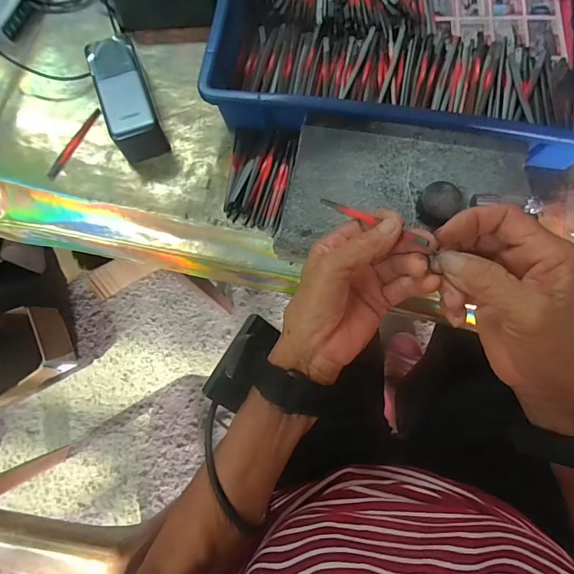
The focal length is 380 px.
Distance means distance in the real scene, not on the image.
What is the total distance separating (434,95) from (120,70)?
346mm

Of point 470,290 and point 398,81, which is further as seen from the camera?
point 398,81

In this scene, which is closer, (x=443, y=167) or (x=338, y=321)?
(x=338, y=321)

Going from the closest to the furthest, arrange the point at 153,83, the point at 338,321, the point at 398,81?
the point at 338,321
the point at 398,81
the point at 153,83

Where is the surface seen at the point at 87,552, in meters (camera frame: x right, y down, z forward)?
(-0.254, 0.339, 0.490)

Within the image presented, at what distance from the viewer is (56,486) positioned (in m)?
0.86

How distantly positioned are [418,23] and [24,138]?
0.50 meters

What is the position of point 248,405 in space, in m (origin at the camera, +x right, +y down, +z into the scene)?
(-0.026, 0.079, 0.256)

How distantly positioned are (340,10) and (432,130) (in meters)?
0.19

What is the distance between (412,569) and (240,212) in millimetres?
350

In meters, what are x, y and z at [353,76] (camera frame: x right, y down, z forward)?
(0.075, -0.237, 0.432)

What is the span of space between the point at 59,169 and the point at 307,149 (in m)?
0.29

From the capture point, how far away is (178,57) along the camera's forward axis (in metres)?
0.47

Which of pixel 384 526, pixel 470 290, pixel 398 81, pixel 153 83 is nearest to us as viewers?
pixel 470 290

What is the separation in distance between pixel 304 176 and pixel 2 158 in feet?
1.22

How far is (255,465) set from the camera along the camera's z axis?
0.840 ft

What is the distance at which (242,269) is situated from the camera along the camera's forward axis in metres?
0.45

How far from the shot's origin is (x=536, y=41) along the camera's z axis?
467mm

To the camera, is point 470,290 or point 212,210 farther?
point 212,210

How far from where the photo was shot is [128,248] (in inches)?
18.13

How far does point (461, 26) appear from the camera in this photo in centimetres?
47.7

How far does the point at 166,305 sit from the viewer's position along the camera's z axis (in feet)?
3.12

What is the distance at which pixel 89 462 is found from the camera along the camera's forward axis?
0.88 metres
